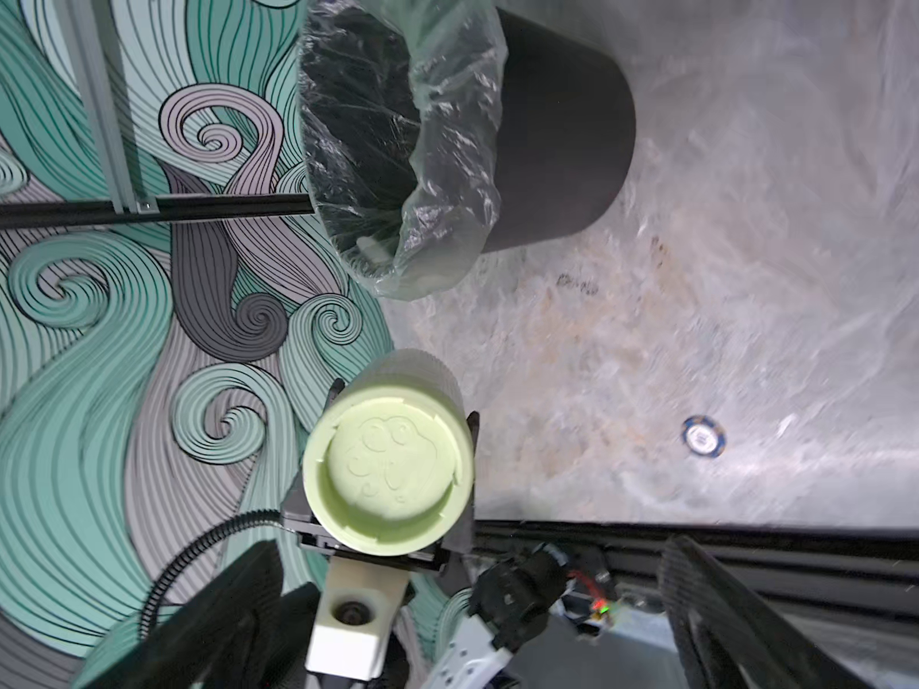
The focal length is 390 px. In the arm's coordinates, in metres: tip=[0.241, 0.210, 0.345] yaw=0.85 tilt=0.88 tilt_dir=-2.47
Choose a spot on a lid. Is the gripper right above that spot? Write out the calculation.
Lid: at (388, 471)
Going straight down, the gripper lands at: (801, 315)
Offset right in the picture ≈ -0.088 m
Offset up in the picture ≈ -0.038 m
Picture right, in the arm's axes = (cos(yaw), sin(yaw)) = (cos(0.85), sin(0.85)) = (0.660, 0.751)
Picture up, in the arm's axes = (-sin(yaw), cos(yaw)) = (-0.751, 0.660)
Move = offset right × picture right + offset up × picture up = -0.088 × (0.660, 0.751) + (-0.038) × (-0.751, 0.660) = (-0.030, -0.091) m
Goal = tip + move = (0.241, 0.210) + (-0.030, -0.091) = (0.211, 0.119) m
Length of the move = √((-0.030)² + (-0.091)²) = 0.096 m
Lined up (within 0.02 m)? 0.096 ≥ 0.02, so no
